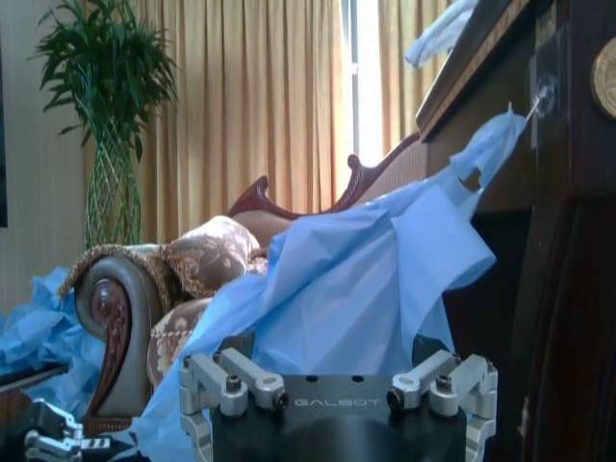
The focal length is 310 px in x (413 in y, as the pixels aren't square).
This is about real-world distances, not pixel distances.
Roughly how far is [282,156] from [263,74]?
20.52 inches

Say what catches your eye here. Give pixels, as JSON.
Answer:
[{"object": "draped bag", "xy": [366, 280]}]

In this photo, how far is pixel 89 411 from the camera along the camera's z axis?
3.663 feet

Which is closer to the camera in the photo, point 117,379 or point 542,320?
point 542,320

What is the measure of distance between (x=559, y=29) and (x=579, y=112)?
48 mm

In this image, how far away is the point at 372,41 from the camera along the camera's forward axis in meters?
2.461

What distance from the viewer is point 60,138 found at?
2363 mm

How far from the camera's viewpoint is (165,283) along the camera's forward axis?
1153mm

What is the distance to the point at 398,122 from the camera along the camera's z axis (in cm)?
245.8

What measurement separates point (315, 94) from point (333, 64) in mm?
221

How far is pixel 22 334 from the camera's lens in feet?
4.400

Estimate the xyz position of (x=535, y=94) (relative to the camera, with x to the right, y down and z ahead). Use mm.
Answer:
(183, -87, 254)

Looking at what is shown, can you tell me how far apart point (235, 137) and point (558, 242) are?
2.613 m

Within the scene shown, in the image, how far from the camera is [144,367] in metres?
1.089

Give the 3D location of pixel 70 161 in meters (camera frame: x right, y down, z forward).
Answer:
(-1.903, -0.450, 2.460)

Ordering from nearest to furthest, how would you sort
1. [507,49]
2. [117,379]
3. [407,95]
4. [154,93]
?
[507,49], [117,379], [154,93], [407,95]

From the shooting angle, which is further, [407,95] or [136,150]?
[407,95]

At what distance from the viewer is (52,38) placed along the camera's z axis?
181.2cm
